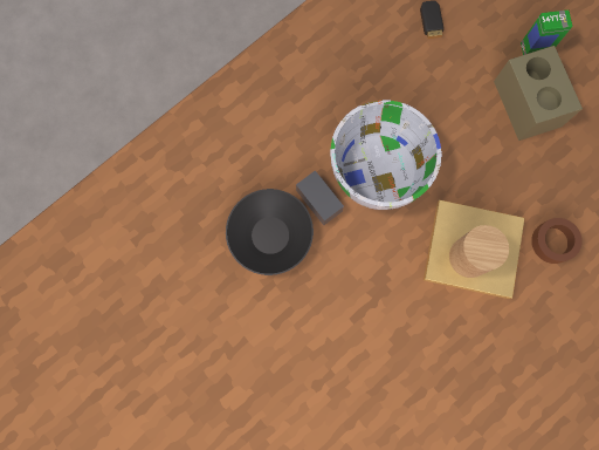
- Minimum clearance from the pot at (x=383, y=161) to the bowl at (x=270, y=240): 43 mm
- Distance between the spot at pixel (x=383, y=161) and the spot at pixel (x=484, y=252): 162 mm
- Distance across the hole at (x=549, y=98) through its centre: 26 mm
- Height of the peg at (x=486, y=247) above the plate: 63 mm
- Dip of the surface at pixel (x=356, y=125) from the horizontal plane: 79°
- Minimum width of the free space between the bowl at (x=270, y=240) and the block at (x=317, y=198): 7 mm
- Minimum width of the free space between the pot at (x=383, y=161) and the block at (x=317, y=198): 10 mm
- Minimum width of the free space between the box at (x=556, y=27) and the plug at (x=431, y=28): 91 mm
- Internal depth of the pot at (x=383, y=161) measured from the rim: 62 mm
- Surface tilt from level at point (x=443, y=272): 0°
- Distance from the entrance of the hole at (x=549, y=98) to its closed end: 10 mm
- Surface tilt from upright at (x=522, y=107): 1°
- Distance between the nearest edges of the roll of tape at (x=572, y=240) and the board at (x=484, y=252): 14 mm
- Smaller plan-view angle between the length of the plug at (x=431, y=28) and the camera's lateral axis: 82°
